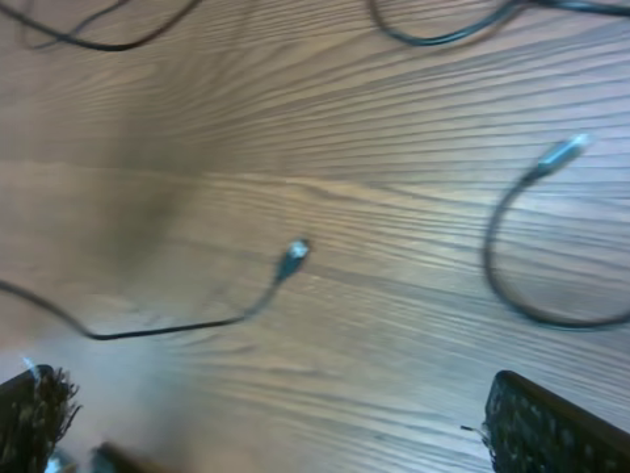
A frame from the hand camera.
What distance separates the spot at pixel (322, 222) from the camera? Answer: Around 36.8 cm.
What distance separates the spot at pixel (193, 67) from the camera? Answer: Around 44.3 cm.
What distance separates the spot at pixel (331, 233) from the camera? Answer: Around 36.4 cm.
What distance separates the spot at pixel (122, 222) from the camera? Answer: Around 51.2 cm.
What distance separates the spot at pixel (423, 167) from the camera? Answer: Around 32.4 cm.
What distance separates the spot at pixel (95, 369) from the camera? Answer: Around 55.6 cm.
